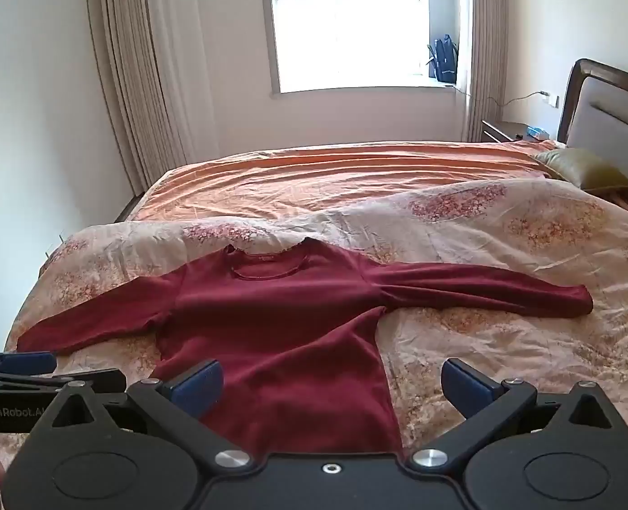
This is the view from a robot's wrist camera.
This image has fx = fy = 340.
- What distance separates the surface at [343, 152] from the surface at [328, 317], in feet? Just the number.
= 3.5
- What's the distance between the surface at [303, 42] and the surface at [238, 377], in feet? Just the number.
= 9.4
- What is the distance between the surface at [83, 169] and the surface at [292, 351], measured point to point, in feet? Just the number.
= 7.3
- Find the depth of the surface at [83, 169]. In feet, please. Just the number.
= 6.2
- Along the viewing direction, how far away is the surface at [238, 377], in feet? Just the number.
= 1.5
